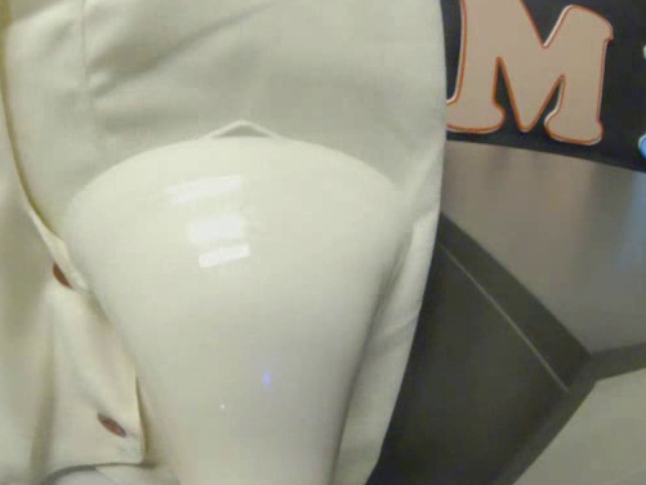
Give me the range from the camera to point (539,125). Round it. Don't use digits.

fifty-three centimetres

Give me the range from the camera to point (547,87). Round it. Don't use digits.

fifty centimetres

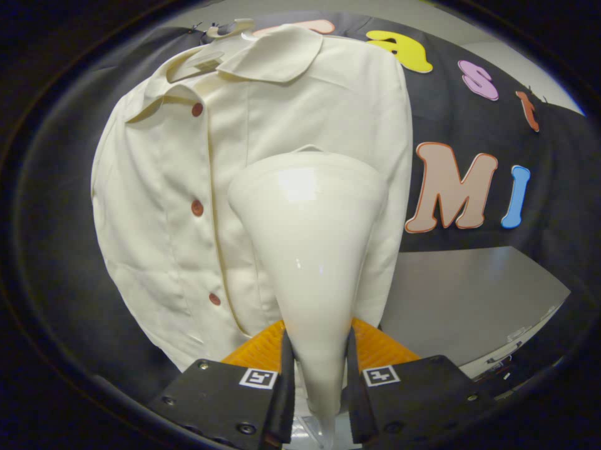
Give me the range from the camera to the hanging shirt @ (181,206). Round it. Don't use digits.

fifteen centimetres

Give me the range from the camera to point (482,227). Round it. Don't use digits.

forty-eight centimetres

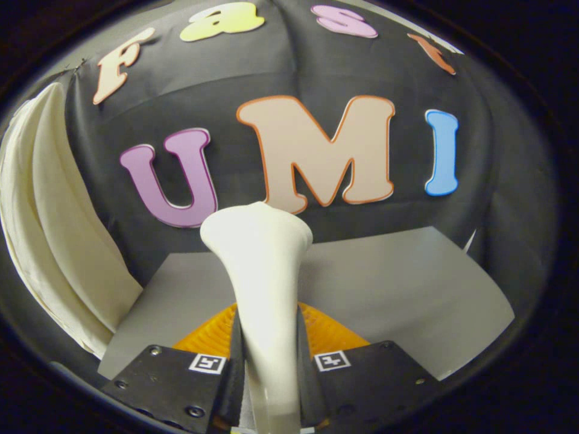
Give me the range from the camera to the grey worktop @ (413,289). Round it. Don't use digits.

twenty-two centimetres

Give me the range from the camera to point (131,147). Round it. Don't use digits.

thirty-three centimetres

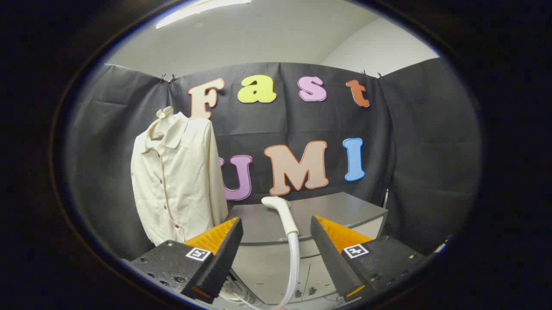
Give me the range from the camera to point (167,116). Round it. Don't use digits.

thirty-six centimetres

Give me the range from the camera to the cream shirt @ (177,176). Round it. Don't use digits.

thirty-two centimetres

